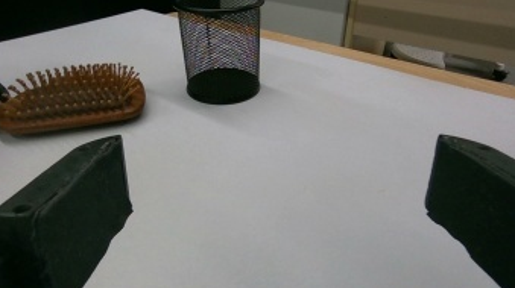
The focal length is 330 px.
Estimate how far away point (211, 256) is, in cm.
18.9
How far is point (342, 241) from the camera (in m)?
0.197
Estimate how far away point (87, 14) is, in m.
1.433
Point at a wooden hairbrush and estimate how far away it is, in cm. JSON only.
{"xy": [73, 97], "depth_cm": 30.5}
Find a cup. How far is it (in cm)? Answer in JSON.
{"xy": [219, 12], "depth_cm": 28.8}
